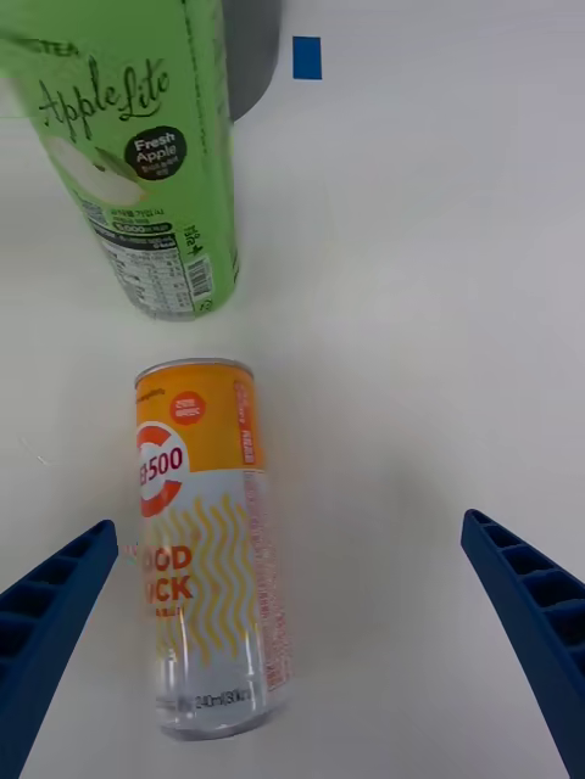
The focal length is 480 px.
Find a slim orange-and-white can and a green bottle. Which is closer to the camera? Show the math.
Slim orange-and-white can: at (206, 536), depth ≈ 17.1 cm
Green bottle: at (146, 158), depth ≈ 14.1 cm
Compare the depths: 14.1 < 17.1
Closer to the camera: green bottle
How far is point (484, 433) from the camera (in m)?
0.244
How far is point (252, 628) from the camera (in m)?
0.165
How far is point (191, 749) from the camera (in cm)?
19.6
